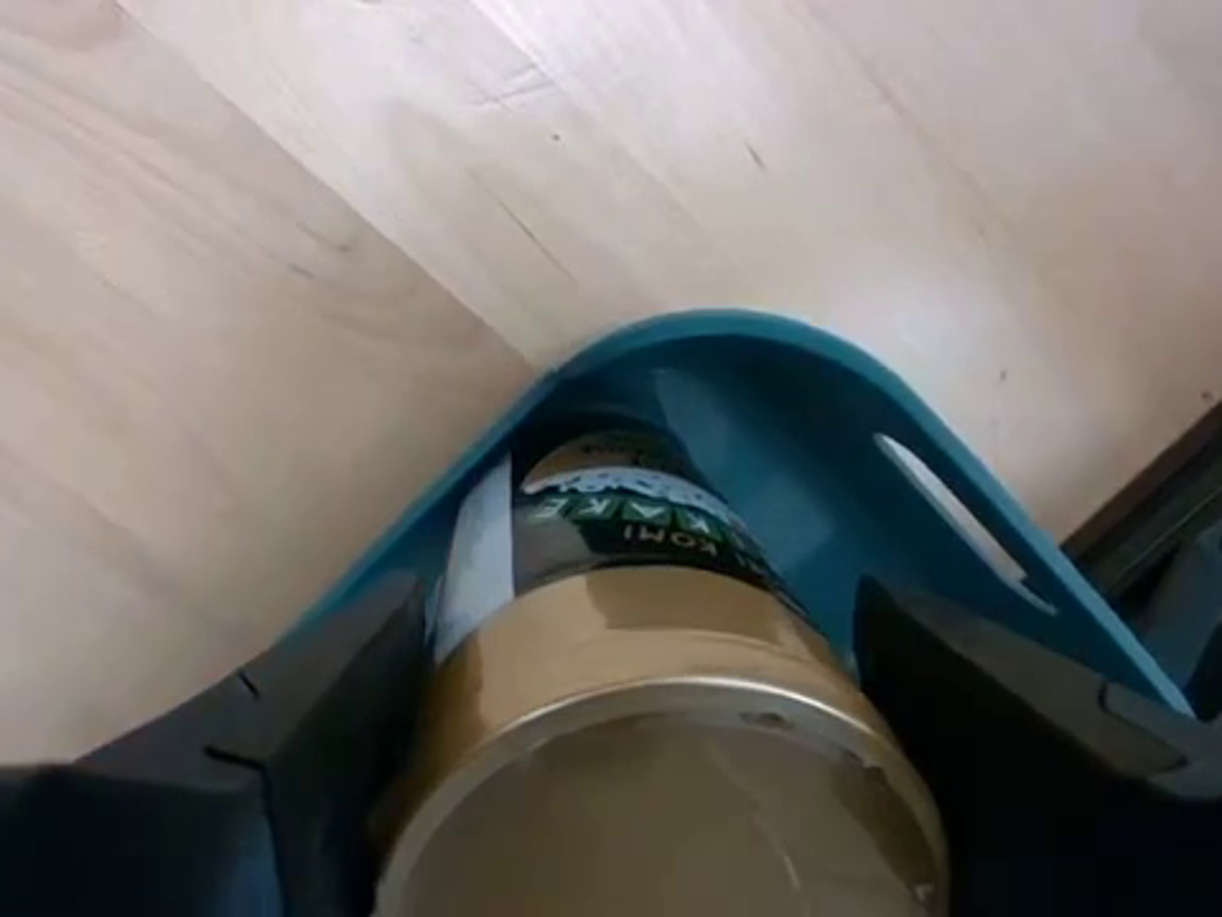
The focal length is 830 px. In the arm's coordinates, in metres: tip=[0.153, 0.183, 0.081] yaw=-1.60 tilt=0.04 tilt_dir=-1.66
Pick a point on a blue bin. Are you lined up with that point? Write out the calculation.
Blue bin: pixel (770, 421)
Going straight down, the gripper lands at: (652, 603)
Error right in the image ≈ 0.039 m
Error up in the image ≈ -0.004 m
Image right, in the arm's axes = (cos(yaw), sin(yaw)) = (cos(-1.60), sin(-1.60)) = (-0.029, -1.000)
Image up, in the arm's axes = (-sin(yaw), cos(yaw)) = (1.000, -0.029)
Move = error right · image right + error up · image up = 0.039 · (-0.029, -1.000) + (-0.004) · (1.000, -0.029) = (-0.005, -0.039) m
Goal = tip + move = (0.153, 0.183) + (-0.005, -0.039) = (0.148, 0.144) m
Distance to move = √((-0.005)² + (-0.039)²) = 0.039 m
Lined up (within 0.02 m)? 0.039 ≥ 0.02, so no
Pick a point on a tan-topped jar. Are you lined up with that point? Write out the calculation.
Tan-topped jar: pixel (655, 742)
Going straight down, the gripper lands at: (652, 603)
Error right in the image ≈ -0.004 m
Error up in the image ≈ 0.007 m (as if seen from straight overhead; perspective puts the point's pixel below the landing spot)
Image right, in the arm's axes = (cos(yaw), sin(yaw)) = (cos(-1.60), sin(-1.60)) = (-0.029, -1.000)
Image up, in the arm's axes = (-sin(yaw), cos(yaw)) = (1.000, -0.029)
Move = error right · image right + error up · image up = -0.004 · (-0.029, -1.000) + 0.007 · (1.000, -0.029) = (0.007, 0.004) m
Goal = tip + move = (0.153, 0.183) + (0.007, 0.004) = (0.160, 0.187) m
Distance to move = √(0.007² + 0.004²) = 0.008 m
Lined up (within 0.02 m)? 0.008 < 0.02, so yes
